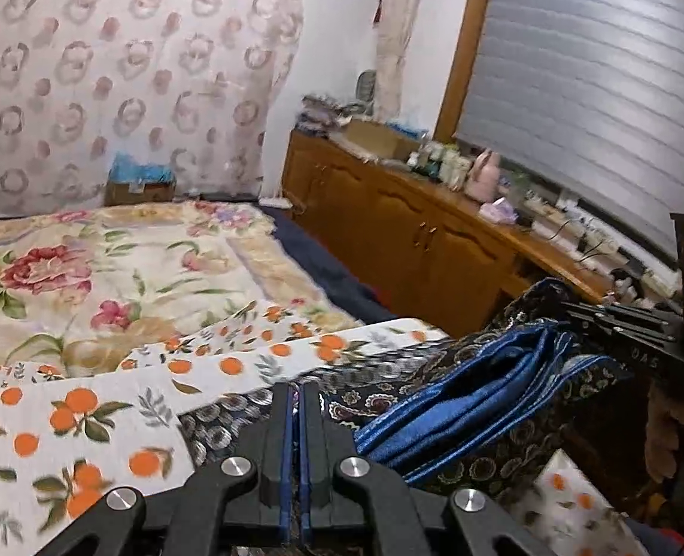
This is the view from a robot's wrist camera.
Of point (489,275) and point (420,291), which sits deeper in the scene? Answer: point (420,291)
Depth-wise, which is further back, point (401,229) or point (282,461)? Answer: point (401,229)
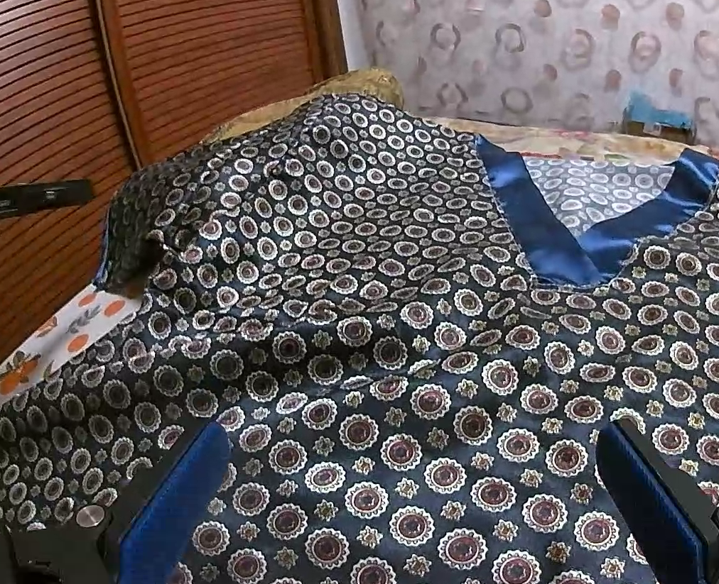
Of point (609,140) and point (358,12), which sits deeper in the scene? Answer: point (358,12)
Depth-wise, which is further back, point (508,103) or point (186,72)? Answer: point (508,103)
